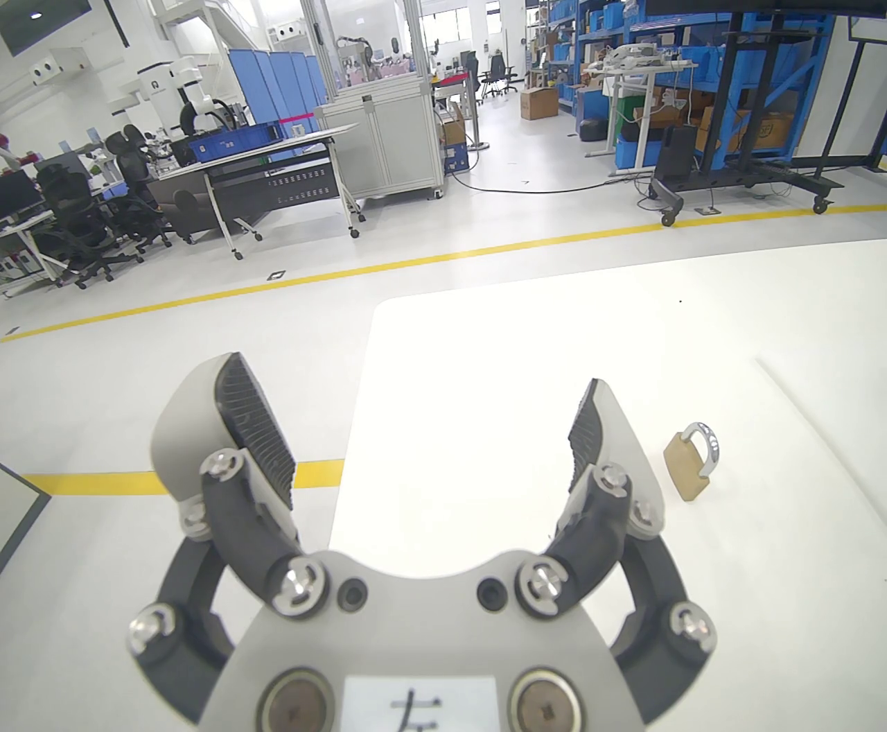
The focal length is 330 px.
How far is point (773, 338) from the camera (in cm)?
34.6
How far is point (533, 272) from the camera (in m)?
1.85
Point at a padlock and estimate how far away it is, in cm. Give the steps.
Position in the image: (684, 469)
Edges: (680, 432), (707, 485)
Size in the image = √((707 − 680)² + (485 − 432)²) = 59 px
Real size ≈ 4.3 cm
Depth = focal length × real size / size in the image = 330 × 4.3 / 59 = 24.1 cm
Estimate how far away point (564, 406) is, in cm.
33.7
